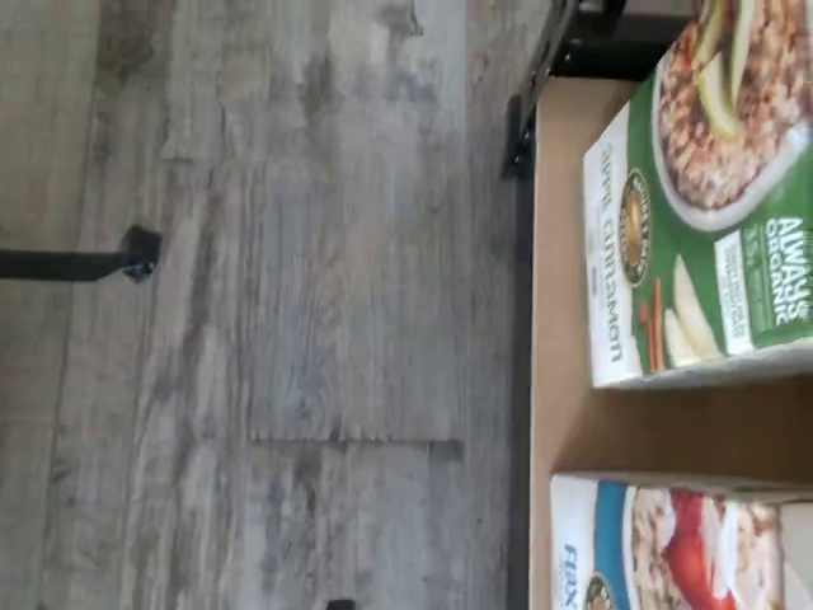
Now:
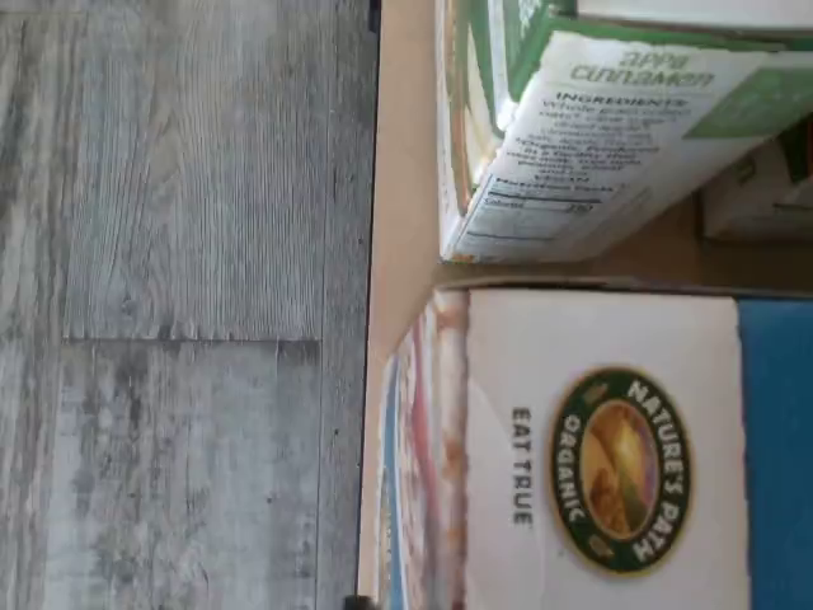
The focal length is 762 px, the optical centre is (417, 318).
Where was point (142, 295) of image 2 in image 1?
[315, 402]
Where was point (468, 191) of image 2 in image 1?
[663, 366]
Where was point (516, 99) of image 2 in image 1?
[757, 347]
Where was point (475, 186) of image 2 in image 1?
[676, 367]
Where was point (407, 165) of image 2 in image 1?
[560, 310]
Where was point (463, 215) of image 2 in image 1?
[646, 374]
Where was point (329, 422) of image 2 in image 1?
[474, 512]
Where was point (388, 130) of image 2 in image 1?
[544, 281]
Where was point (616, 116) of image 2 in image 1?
out of view
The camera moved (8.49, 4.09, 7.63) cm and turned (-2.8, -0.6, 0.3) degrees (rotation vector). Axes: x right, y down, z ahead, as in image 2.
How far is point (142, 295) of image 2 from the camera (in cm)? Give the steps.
In image 1: (315, 402)
Lens distortion: small
Without the rotation = (315, 402) rotated by (2.8, 0.6, -0.3) degrees = (324, 365)
Disparity in x = 324 - 142 = 182 px
Pixels from centre = 324 - 417 = -93 px
Depth = (focal length * move right - pixels from centre * move ahead) / disparity = (762 * 8.49 - (-93) * 7.63) / 182 = (6469.38 - (-709.59)) / 182 = 7178.97 / 182 = 39.4 cm
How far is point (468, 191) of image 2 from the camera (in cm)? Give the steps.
In image 1: (663, 366)
Lens distortion: small
Without the rotation = (663, 366) rotated by (2.8, 0.6, -0.3) degrees = (672, 327)
Disparity in x = 672 - 468 = 204 px
Pixels from centre = 672 - 417 = 255 px
Depth = (focal length * move right - pixels from centre * move ahead) / disparity = (762 * 8.49 - 255 * 7.63) / 204 = (6469.38 - 1945.65) / 204 = 4523.73 / 204 = 22.2 cm
